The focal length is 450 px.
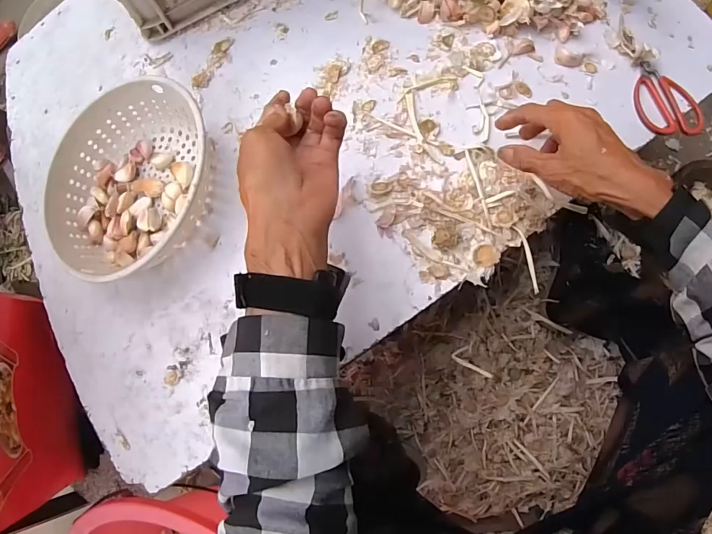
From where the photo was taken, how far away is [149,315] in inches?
16.65

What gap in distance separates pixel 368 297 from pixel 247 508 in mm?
225

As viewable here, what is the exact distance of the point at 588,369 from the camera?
0.62m

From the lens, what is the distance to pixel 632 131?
0.41m

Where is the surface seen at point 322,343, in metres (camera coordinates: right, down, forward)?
(-0.020, 0.045, 0.262)

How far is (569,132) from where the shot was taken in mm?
298

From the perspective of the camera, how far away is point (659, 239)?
0.25m

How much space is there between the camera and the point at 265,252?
262mm

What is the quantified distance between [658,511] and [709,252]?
0.25 metres

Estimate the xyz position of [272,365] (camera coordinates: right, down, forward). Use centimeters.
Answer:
(-4.9, 5.6, 24.8)

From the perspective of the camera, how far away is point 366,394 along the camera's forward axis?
682 mm

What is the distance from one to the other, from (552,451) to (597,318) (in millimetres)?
250

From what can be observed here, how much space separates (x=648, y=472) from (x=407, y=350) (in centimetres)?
41.2

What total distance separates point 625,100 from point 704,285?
289mm

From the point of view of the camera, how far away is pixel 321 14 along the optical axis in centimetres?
46.9

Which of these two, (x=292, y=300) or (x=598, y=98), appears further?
(x=598, y=98)

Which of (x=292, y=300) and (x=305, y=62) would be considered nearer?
(x=292, y=300)

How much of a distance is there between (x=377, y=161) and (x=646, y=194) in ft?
0.83

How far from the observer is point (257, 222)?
263 millimetres

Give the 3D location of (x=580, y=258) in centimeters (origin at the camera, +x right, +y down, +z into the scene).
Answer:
(34.0, -1.2, 61.5)
